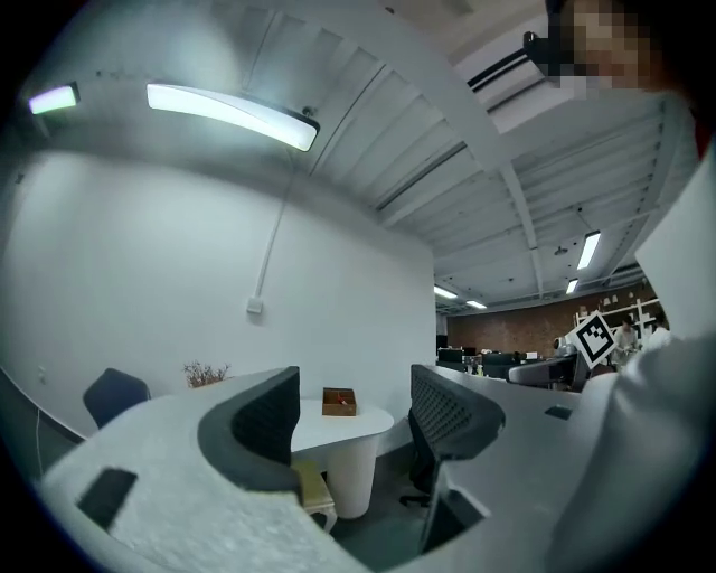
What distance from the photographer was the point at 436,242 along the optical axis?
237.8cm

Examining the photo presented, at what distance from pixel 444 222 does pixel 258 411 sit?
2.344 metres

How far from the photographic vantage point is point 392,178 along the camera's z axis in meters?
1.426

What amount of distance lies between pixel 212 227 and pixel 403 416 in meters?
2.350

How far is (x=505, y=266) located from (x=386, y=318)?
2.973 meters

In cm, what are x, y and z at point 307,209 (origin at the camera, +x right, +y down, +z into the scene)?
(-44.1, -63.7, 134.8)

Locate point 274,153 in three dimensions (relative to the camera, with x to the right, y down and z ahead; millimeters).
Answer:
(-755, -1174, 1207)

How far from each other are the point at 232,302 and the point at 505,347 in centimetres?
677.0

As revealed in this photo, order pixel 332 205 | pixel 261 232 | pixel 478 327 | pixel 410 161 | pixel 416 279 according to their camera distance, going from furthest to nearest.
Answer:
pixel 478 327, pixel 416 279, pixel 332 205, pixel 410 161, pixel 261 232

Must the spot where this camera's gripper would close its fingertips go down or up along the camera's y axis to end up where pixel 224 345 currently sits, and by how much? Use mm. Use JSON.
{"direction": "down", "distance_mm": 316}

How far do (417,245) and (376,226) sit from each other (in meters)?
0.738

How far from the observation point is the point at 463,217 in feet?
5.872

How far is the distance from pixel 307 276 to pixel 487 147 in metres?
1.559

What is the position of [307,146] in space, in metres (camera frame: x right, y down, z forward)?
(-0.309, -0.832, 0.827)

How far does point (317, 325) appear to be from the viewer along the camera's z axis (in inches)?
47.04

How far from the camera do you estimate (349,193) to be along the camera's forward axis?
165.9 cm

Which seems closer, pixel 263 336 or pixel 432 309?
pixel 263 336

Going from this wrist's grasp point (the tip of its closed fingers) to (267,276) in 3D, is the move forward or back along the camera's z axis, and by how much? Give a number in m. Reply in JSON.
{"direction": "forward", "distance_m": 0.959}

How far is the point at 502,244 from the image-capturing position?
2104mm

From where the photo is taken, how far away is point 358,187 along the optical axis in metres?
1.575

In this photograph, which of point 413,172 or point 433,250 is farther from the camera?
point 433,250

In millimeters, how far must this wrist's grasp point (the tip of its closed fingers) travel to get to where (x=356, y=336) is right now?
1304

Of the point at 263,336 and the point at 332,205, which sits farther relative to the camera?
the point at 332,205

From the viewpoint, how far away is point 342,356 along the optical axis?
4.110ft

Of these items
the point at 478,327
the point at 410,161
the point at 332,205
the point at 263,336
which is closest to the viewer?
the point at 263,336

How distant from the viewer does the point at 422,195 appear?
1353 millimetres

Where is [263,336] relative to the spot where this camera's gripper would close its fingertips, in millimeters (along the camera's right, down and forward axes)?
(-616, 283, 864)
